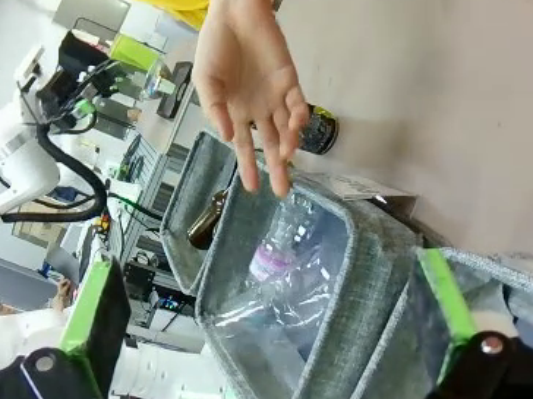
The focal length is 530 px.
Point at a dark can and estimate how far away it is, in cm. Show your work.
Position in the image: (325, 122)
Opposite edges: (313, 152), (326, 110)
Size in pixels = √((326 − 313)² + (152 − 110)²) = 44 px
Physical size ≈ 5.7 cm
Distance = focal length × physical size ÷ size in pixels = 530 × 5.7 ÷ 44 = 68.7 cm
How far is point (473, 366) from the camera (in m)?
0.090
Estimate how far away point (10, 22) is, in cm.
506.3
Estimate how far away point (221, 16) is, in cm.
45.6
